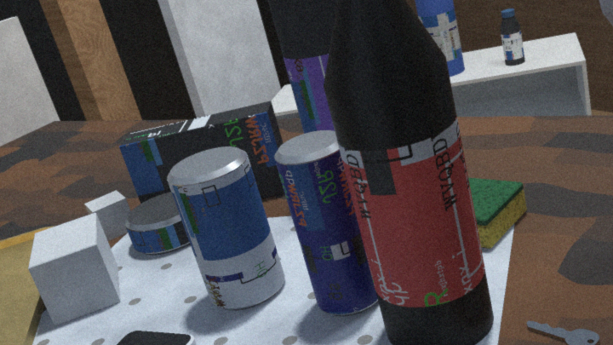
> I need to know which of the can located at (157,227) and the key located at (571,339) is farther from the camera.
can
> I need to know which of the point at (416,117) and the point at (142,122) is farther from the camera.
point at (142,122)
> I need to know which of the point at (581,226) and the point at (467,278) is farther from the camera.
point at (581,226)
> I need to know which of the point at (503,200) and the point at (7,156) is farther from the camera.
point at (7,156)
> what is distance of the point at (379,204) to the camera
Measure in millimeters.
431
